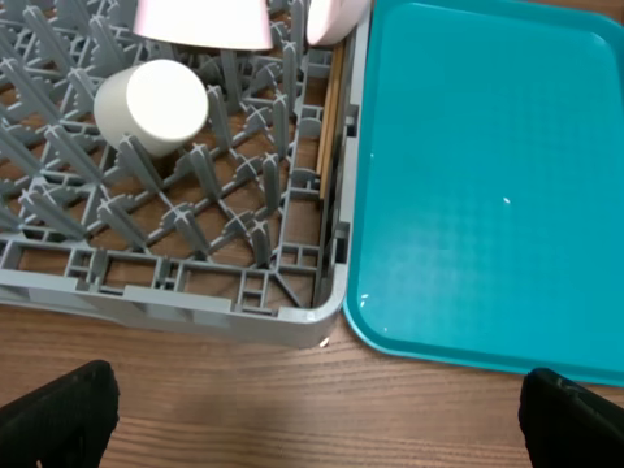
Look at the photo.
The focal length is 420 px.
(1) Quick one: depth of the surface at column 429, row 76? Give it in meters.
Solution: Roughly 0.447 m.
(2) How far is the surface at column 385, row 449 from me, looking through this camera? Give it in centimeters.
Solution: The camera is 32.8 cm from the surface at column 385, row 449.
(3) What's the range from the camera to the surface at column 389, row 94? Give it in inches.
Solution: Close to 17.2 in.
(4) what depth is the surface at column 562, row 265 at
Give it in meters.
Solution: 0.386 m from the camera.
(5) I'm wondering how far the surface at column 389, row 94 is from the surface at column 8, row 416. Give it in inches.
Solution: Straight line: 16.8 in.
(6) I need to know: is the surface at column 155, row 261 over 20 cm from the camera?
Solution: Yes
